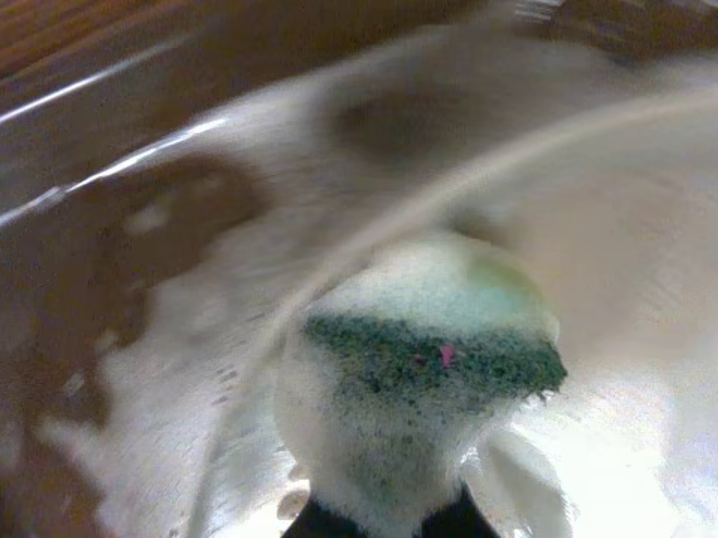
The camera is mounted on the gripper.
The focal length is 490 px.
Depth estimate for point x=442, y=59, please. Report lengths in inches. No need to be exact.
around 3 inches

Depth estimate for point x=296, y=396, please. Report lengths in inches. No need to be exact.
around 3 inches

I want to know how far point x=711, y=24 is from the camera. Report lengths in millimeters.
around 77 millimeters

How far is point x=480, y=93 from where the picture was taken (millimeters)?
around 81 millimeters

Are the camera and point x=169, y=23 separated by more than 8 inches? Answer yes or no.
no

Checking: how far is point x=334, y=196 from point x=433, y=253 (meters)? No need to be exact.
around 0.02 meters

